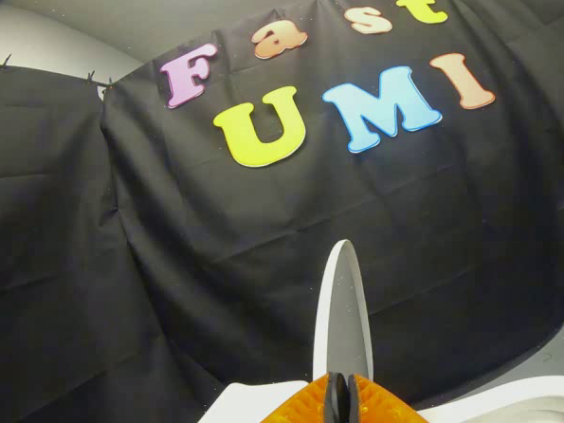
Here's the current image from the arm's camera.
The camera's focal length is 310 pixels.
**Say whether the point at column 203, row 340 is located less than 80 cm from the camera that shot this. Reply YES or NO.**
NO.

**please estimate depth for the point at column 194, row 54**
Approx. 116.3 cm.

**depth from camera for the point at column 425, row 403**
Approx. 93.2 cm.

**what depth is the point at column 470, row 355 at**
Approx. 92.4 cm.

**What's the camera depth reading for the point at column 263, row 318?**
Approx. 102.5 cm.

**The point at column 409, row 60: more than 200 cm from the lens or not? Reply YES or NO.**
NO.

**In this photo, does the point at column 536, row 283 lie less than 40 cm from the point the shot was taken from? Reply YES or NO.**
NO.

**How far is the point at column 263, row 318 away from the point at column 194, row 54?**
Approx. 125.9 cm.

